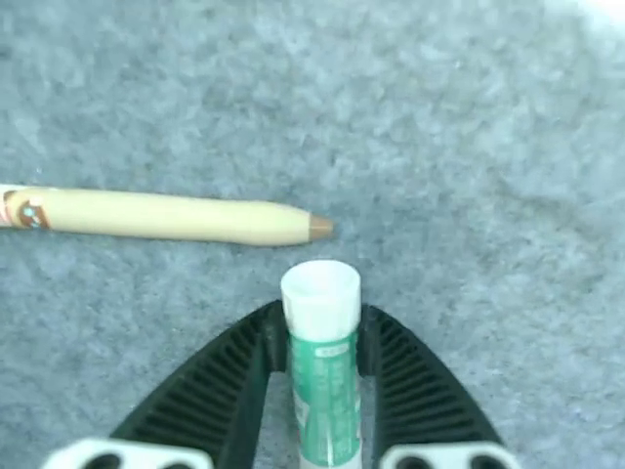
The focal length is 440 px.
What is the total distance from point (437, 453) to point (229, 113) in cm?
8.2

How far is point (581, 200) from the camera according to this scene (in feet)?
0.359

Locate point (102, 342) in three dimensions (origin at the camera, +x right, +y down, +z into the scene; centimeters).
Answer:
(-6.9, 3.3, 13.7)

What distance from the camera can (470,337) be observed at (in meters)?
0.130

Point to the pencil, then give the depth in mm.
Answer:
[167,216], 106 mm

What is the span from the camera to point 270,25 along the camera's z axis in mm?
94

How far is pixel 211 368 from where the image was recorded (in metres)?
0.099

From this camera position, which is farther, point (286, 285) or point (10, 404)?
point (10, 404)

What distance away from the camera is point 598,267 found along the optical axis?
0.386 feet

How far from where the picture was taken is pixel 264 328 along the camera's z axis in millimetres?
113

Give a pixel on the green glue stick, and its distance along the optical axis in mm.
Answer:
(322, 392), 117 mm

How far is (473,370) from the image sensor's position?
0.136 m

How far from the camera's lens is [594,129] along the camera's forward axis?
0.101 meters

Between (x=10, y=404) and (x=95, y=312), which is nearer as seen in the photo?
(x=95, y=312)

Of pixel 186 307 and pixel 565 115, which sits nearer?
pixel 565 115

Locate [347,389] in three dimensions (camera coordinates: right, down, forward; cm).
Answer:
(0.6, 4.1, 11.8)

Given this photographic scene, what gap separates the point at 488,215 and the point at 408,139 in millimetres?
29

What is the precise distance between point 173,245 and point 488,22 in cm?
9.3
